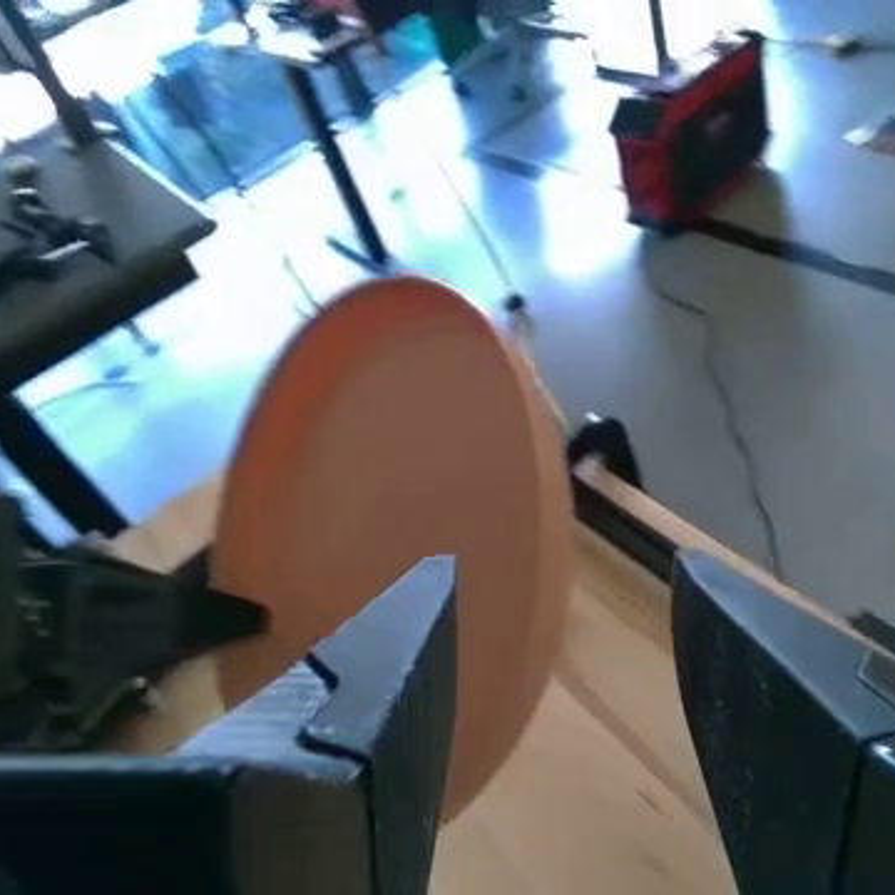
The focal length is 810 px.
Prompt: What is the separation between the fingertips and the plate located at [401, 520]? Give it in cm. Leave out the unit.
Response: 19.0

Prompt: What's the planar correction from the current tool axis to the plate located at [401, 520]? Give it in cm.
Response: 4.3 left / 7.2 down

